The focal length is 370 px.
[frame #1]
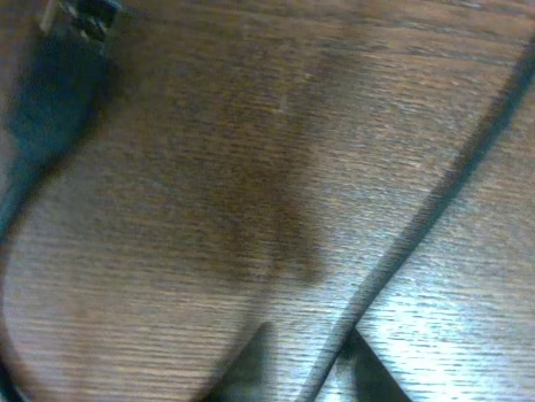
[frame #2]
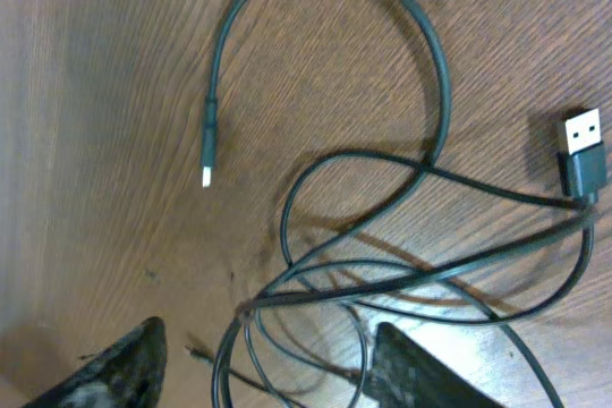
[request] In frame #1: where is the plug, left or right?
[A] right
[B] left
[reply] B
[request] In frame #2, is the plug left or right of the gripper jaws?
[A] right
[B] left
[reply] A
